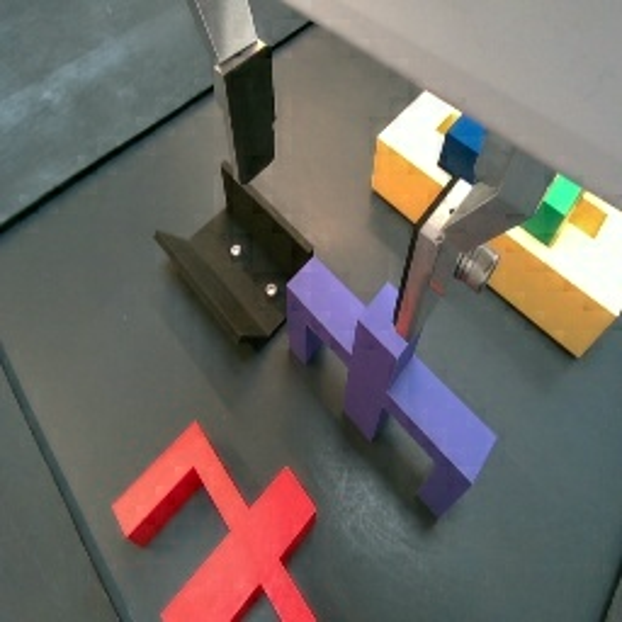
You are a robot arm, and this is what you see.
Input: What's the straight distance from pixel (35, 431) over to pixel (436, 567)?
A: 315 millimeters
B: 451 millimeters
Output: A
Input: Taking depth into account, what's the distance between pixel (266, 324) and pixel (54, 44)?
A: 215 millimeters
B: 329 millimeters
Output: B
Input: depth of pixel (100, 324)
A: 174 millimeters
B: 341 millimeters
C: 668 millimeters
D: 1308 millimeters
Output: B
